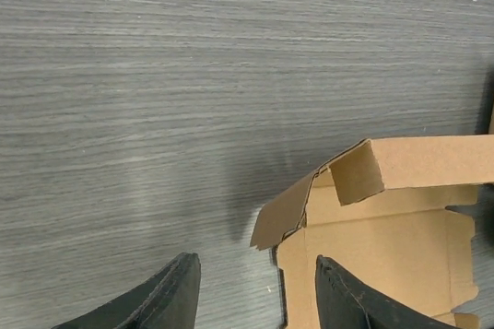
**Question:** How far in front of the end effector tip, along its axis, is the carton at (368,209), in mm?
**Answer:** Approximately 85 mm.

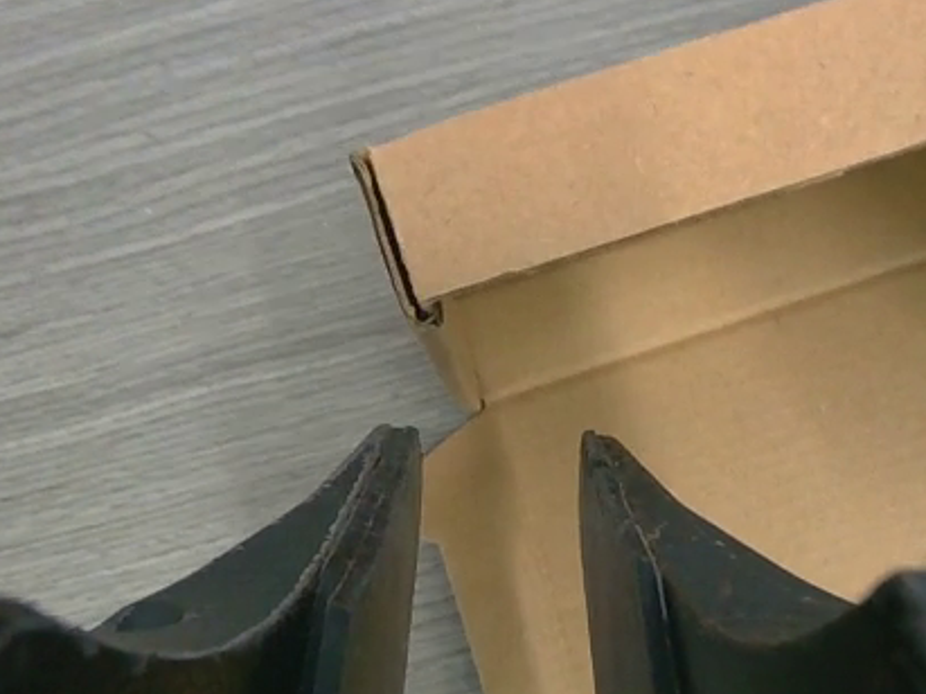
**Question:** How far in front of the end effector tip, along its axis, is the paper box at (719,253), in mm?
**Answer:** Approximately 61 mm.

